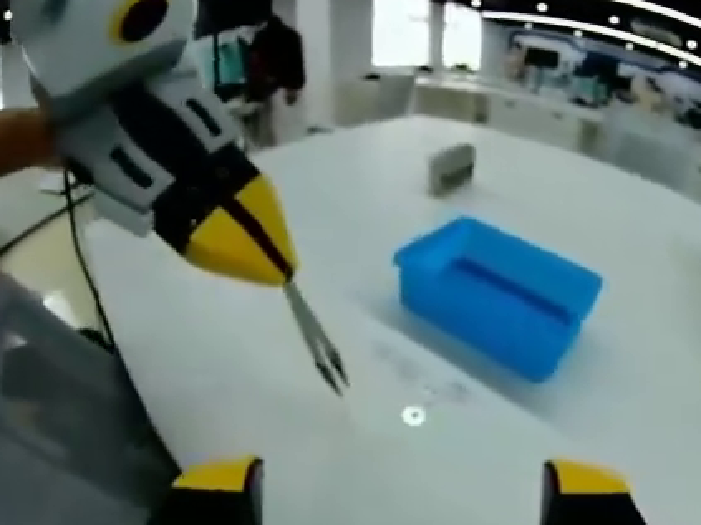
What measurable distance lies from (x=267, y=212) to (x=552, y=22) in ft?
20.665

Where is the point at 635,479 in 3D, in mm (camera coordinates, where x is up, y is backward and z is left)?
(-153, -149, -197)

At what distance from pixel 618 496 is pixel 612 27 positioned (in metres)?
6.266

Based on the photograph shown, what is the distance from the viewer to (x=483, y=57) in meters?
5.226

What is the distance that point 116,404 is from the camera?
244mm

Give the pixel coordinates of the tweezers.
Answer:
[315,338]

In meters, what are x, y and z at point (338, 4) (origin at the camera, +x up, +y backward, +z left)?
(2.970, -3.221, 0.251)

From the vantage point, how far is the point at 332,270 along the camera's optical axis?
39.4 centimetres

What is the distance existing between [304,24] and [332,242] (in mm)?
4225

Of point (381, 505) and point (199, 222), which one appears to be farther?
point (381, 505)

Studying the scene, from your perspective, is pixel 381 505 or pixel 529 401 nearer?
pixel 381 505

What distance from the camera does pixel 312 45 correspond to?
11.803 feet

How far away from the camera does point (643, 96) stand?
3.342m

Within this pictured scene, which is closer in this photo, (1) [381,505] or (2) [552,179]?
(1) [381,505]

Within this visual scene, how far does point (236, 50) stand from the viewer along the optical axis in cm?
154.0

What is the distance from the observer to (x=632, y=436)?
0.179 metres

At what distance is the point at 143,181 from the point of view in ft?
0.421

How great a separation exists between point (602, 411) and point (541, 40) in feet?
20.361
